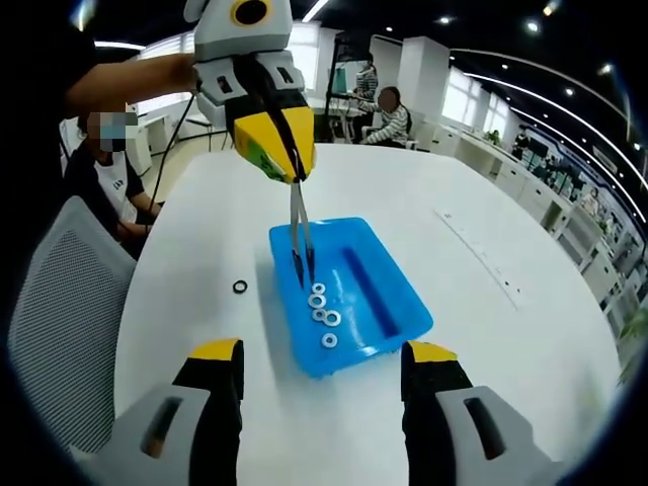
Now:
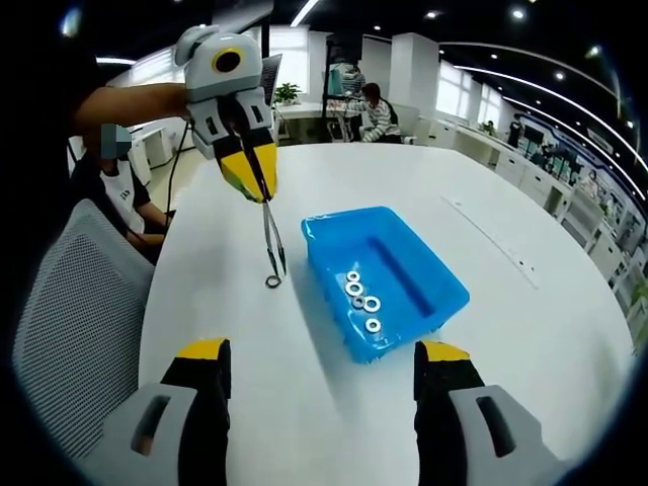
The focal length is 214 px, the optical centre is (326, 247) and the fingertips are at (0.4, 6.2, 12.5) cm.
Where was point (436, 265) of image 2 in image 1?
[403, 284]
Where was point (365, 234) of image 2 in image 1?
[337, 244]
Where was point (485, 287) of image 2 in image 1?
[465, 306]
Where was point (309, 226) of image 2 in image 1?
[277, 234]
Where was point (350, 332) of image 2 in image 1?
[304, 346]
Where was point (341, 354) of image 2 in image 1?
[295, 367]
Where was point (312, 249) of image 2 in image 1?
[278, 257]
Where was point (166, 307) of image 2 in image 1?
[143, 304]
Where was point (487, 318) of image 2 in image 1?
[460, 340]
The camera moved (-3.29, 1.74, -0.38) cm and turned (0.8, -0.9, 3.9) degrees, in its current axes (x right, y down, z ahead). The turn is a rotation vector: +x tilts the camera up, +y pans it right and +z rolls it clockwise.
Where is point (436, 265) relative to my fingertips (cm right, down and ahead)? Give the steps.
In image 1: (403, 284)
Lens distortion: too large to triangulate
Estimated depth ≈ 20.5 cm
Right of the camera ≈ 11.7 cm
Down from the camera ≈ 1.9 cm
From the fingertips = (right, down, depth) - fingertips = (11.7, 1.9, 20.5) - (0.4, 6.2, 12.5) = (11.3, -4.3, 8.0) cm
Between the fingers? no
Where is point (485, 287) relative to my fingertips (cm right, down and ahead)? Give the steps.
In image 1: (465, 306)
Lens distortion: too large to triangulate
Estimated depth ≈ 24.2 cm
Right of the camera ≈ 22.9 cm
Down from the camera ≈ 5.6 cm
From the fingertips = (right, down, depth) - fingertips = (22.9, 5.6, 24.2) - (0.4, 6.2, 12.5) = (22.5, -0.6, 11.7) cm
Between the fingers? no
